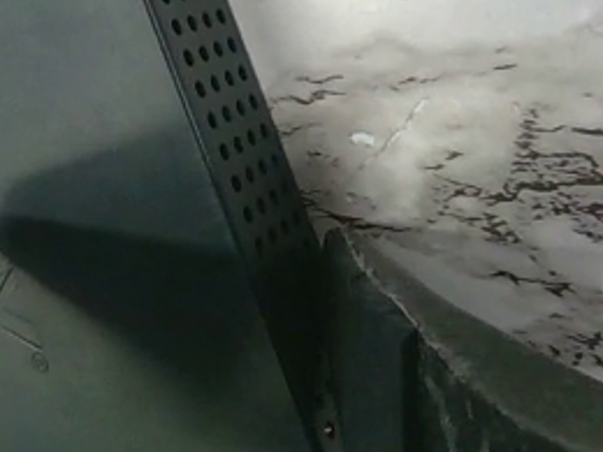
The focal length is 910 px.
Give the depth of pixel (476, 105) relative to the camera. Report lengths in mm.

138 mm

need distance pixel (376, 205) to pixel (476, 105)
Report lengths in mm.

23 mm

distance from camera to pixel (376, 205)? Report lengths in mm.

150 mm

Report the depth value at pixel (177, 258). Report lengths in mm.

138 mm

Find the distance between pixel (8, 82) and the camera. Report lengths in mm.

140 mm

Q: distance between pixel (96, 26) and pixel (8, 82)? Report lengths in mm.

20 mm

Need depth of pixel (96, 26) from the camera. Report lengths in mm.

131 mm

